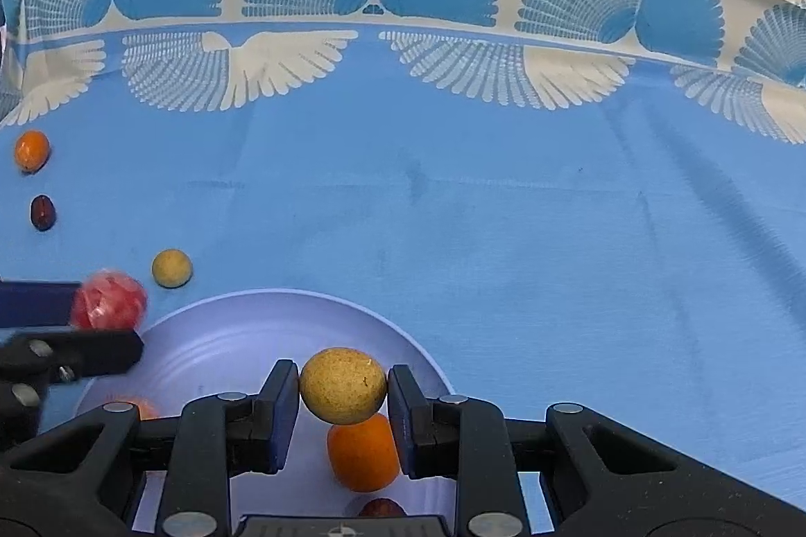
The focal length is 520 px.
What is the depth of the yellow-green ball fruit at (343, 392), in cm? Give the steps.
Actual size: about 2.2 cm
Opposite edges: (343, 348), (343, 425)
Apparent size = 425 - 348 = 77 px
Distance = focal length * actual size / apparent size = 520 * 2.2 / 77 = 14.9 cm
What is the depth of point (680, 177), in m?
0.37
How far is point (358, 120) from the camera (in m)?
0.44
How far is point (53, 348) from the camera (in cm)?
15.3
